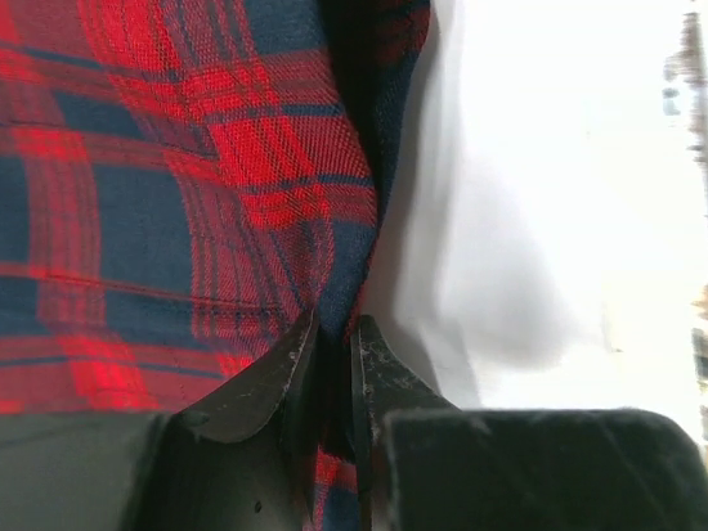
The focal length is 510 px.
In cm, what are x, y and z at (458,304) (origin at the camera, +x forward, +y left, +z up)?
(15.2, -3.2, -1.2)

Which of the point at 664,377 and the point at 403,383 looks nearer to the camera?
the point at 403,383

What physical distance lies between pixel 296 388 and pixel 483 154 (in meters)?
0.085

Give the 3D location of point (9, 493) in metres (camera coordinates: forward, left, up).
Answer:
(0.030, 0.021, -0.014)

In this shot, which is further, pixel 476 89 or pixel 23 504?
pixel 476 89

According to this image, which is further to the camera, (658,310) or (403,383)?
(658,310)

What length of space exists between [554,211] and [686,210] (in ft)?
0.100

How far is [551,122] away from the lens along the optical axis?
126mm

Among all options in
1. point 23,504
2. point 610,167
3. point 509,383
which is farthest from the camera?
point 509,383

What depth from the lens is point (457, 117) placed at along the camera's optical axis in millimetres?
137

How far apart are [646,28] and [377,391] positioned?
10.3cm

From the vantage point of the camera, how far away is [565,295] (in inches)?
5.39

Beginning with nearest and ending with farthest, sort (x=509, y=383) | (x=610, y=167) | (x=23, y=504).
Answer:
(x=23, y=504) < (x=610, y=167) < (x=509, y=383)

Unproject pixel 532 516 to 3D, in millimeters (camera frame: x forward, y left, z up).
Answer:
(28, -10, -15)

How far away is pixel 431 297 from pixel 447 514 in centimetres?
12.8

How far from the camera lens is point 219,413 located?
75 mm

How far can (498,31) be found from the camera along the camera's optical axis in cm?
12.6

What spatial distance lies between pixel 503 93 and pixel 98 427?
125 millimetres

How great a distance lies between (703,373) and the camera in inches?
5.08

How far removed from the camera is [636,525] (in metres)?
0.028

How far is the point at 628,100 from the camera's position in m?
0.118

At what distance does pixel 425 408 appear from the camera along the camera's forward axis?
7.7 cm

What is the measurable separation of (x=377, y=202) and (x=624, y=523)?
125mm
